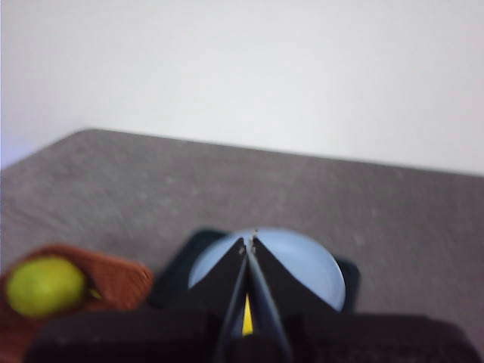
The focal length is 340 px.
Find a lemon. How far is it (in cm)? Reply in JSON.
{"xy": [46, 286], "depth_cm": 40.2}
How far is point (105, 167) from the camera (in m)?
0.805
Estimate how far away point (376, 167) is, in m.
0.738
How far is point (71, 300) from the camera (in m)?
0.423
